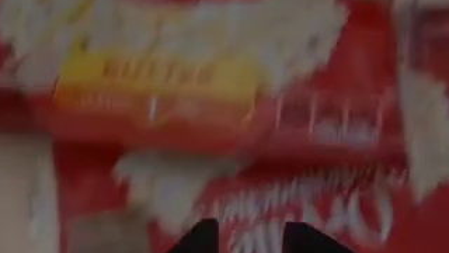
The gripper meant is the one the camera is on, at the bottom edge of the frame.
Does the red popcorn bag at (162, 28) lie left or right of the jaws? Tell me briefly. Hmm, left.
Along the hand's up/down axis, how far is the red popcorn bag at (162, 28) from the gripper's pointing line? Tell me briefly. You need 4.5 cm up.
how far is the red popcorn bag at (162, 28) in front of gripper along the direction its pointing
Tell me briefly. Roughly 7.6 cm ahead of the tips.
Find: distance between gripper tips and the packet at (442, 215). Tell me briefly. 8.5 cm away.
